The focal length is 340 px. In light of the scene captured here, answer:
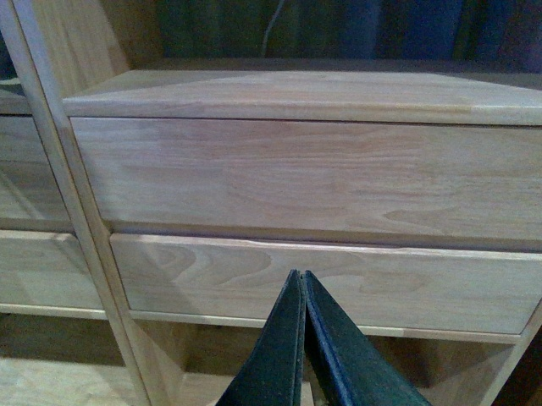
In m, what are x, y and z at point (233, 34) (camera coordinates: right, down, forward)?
(-0.074, -0.337, 0.652)

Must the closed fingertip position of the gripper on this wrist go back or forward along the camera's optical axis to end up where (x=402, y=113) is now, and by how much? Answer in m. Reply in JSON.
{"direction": "forward", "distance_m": 0.213}

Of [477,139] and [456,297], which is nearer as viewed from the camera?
[477,139]

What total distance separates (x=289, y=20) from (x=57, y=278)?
1.935 feet

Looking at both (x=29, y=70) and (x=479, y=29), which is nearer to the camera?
(x=29, y=70)

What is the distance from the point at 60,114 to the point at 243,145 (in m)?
0.193

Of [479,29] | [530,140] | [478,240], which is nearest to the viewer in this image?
[530,140]

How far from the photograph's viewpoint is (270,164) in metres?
0.355

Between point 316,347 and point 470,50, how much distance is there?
2.414ft

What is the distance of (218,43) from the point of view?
0.664 m

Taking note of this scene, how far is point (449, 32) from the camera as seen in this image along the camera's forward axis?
2.014ft

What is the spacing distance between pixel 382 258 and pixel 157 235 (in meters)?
0.288

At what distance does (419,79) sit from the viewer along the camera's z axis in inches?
16.20

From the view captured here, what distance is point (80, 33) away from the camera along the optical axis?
0.364 metres

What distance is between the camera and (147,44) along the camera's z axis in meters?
0.532

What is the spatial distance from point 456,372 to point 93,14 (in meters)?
0.849

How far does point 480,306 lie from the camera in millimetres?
444

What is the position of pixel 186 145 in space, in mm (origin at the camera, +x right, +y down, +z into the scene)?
(-88, -64, 352)

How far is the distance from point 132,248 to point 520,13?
0.649 meters

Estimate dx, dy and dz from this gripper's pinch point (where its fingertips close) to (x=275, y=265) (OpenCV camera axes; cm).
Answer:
(-0.2, 5.3, 33.5)

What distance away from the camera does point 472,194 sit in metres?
0.354

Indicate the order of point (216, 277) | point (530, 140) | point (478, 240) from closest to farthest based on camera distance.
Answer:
point (530, 140) < point (478, 240) < point (216, 277)

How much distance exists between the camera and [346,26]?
0.627 meters

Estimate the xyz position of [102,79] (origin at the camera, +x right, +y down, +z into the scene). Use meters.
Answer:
(-0.207, -0.158, 0.412)

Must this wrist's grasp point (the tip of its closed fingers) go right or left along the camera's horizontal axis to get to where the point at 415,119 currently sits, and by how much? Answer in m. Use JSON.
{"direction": "right", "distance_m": 0.127}

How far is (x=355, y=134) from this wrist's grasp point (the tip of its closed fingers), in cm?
25.7

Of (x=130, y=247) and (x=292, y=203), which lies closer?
(x=292, y=203)
